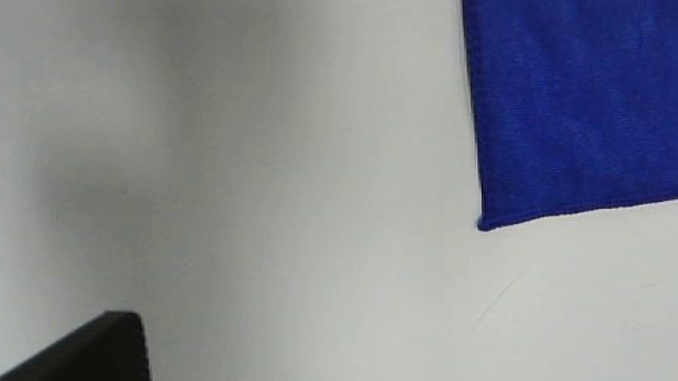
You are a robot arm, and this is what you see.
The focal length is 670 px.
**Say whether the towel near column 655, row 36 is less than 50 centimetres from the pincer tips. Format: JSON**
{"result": true}

